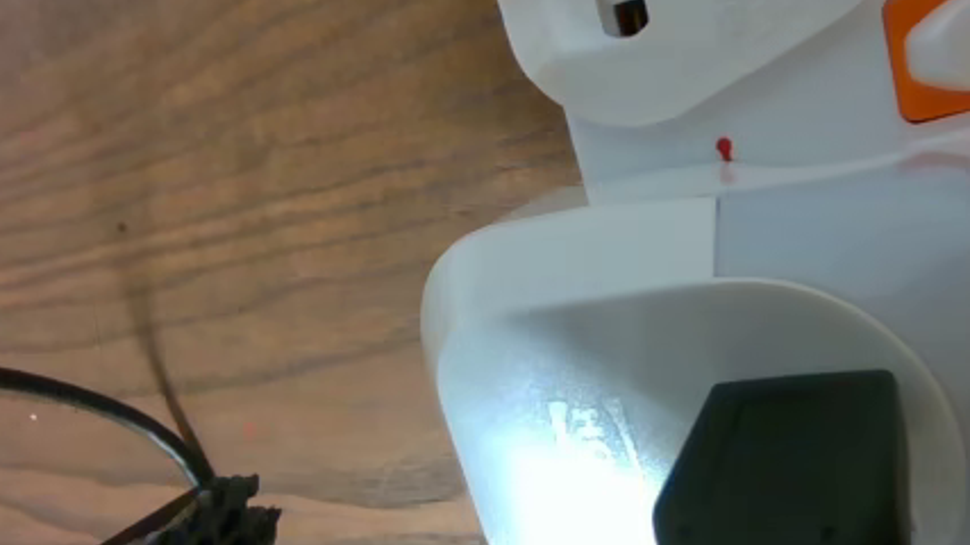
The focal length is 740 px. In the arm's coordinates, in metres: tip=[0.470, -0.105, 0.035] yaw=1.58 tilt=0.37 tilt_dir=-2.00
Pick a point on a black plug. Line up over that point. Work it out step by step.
Black plug: at (780, 514)
Spot straight below the gripper: (593, 517)
Error right in the image ≈ 0.025 m
Error up in the image ≈ 0.030 m
Image right, in the arm's axes = (cos(yaw), sin(yaw)) = (cos(1.58), sin(1.58)) = (-0.009, 1.000)
Image up, in the arm's axes = (-sin(yaw), cos(yaw)) = (-1.000, -0.009)
Move = error right × image right + error up × image up = 0.025 × (-0.009, 1.000) + 0.030 × (-1.000, -0.009) = (-0.030, 0.025) m
Goal = tip + move = (0.470, -0.105) + (-0.030, 0.025) = (0.440, -0.080) m
Length of the move = √((-0.030)² + 0.025²) = 0.039 m
Lined up before moving (within 0.02 m)? 0.039 ≥ 0.02, so no
